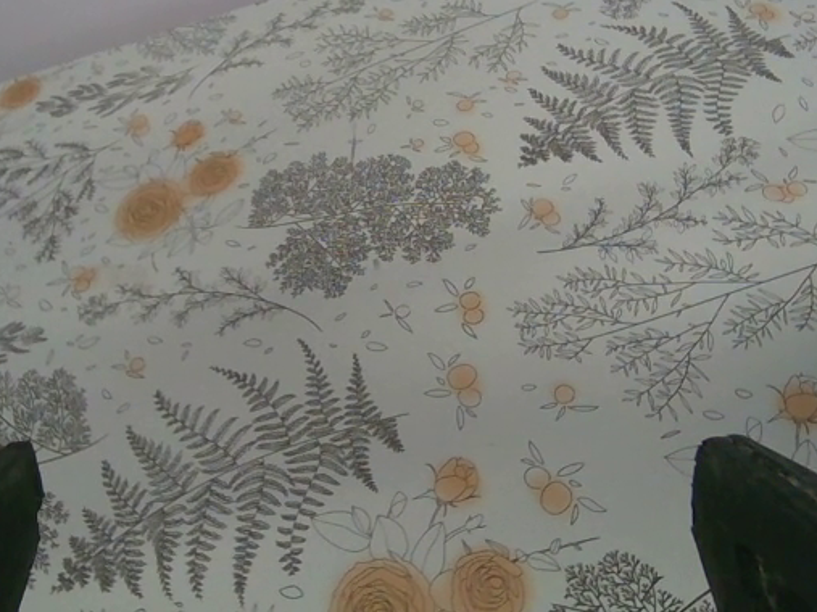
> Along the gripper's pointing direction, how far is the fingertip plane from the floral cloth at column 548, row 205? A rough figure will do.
10 inches
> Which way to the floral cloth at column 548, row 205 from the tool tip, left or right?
right
